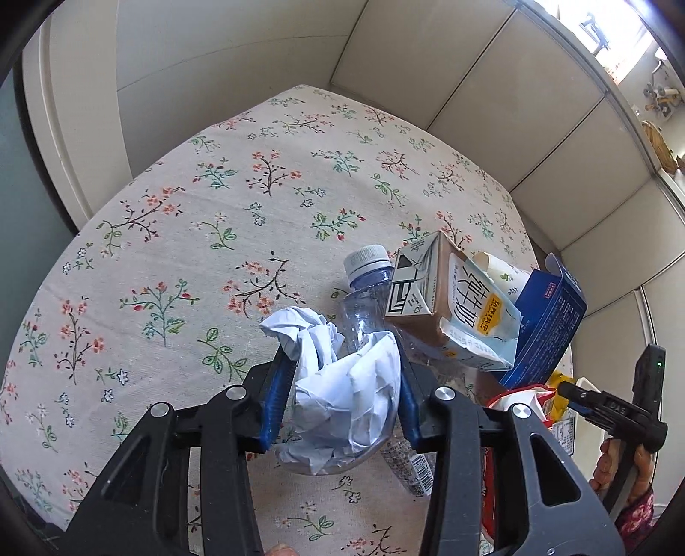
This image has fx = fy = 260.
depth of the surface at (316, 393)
79mm
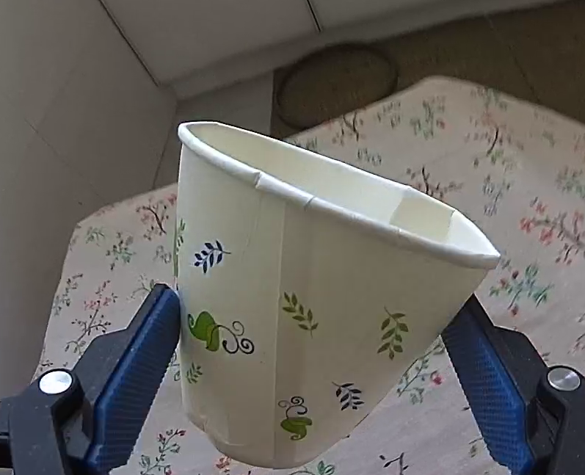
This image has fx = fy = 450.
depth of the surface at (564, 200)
291mm
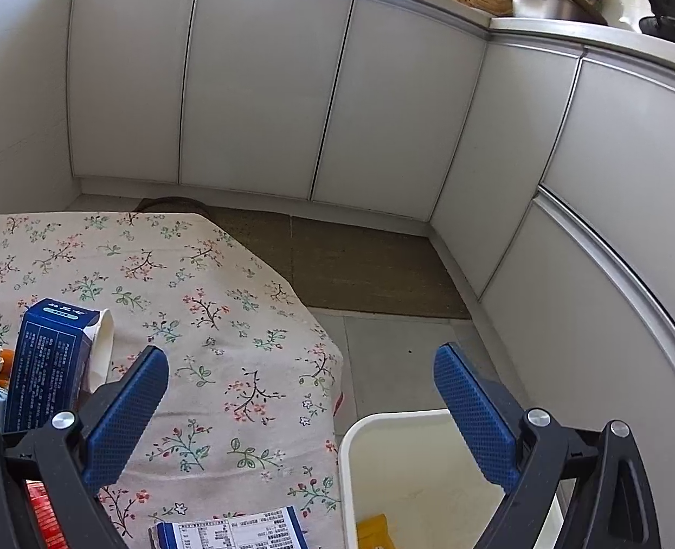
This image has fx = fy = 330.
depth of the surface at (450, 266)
990mm
